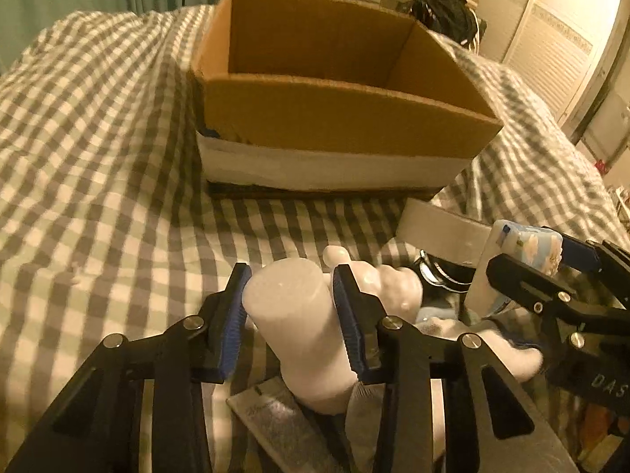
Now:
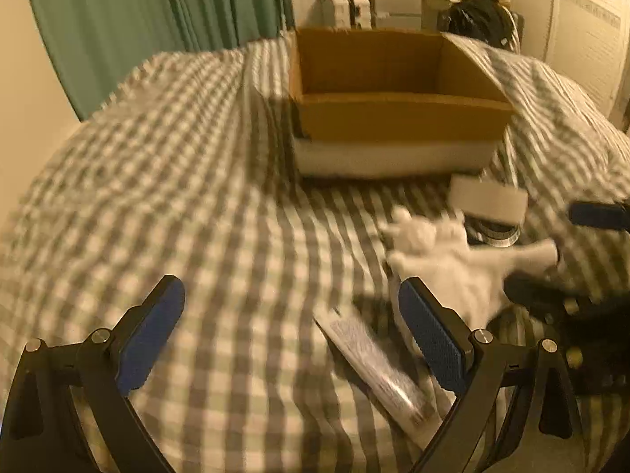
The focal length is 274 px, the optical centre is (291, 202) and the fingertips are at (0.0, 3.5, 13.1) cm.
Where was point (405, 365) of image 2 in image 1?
[333, 450]
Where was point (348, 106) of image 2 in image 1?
[278, 90]
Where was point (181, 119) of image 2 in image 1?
[65, 98]
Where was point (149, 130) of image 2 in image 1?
[25, 114]
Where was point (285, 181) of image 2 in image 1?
[187, 187]
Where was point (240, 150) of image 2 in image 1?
[132, 143]
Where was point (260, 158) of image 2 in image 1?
[153, 156]
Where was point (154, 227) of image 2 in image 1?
out of view
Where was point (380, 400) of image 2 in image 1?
out of view
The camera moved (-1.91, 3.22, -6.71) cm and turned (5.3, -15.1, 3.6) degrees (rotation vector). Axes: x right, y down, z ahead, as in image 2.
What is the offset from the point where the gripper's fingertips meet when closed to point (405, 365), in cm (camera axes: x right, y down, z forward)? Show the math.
In image 1: (333, 450)
Lens distortion: too large to triangulate
Depth ~ 13.6 cm
Right of the camera ~ 7.0 cm
Down from the camera ~ 10.0 cm
Offset = (right, down, depth) - fingertips = (7.0, 10.0, 13.6) - (0.0, 3.5, 13.1) = (7.0, 6.5, 0.5) cm
Is that point where the fingertips would close? no
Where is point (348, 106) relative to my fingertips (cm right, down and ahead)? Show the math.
In image 1: (278, 90)
Lens distortion: too large to triangulate
Depth ~ 19.7 cm
Right of the camera ~ 4.4 cm
Down from the camera ~ -7.4 cm
Offset = (right, down, depth) - fingertips = (4.4, -7.4, 19.7) - (0.0, 3.5, 13.1) = (4.4, -10.9, 6.6) cm
Is that point where the fingertips would close? no
